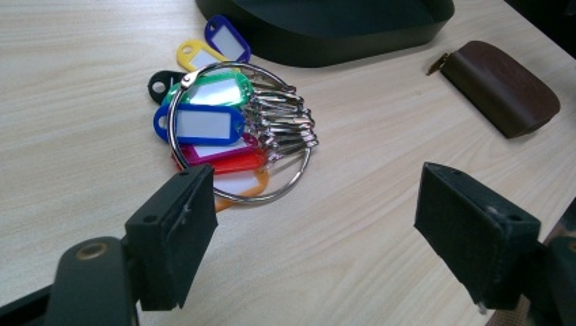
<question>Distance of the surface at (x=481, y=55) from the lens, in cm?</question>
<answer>The camera is 29.2 cm from the surface at (x=481, y=55).</answer>
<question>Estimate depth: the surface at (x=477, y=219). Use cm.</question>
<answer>I'd estimate 7.0 cm.</answer>
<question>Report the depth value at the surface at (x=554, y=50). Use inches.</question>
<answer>The camera is 17.7 in from the surface at (x=554, y=50).</answer>
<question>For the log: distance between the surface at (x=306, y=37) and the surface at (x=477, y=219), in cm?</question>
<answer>Close to 17.4 cm.</answer>
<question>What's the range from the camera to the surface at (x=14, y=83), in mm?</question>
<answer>Roughly 150 mm.</answer>
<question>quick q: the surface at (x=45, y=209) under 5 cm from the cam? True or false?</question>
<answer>false</answer>
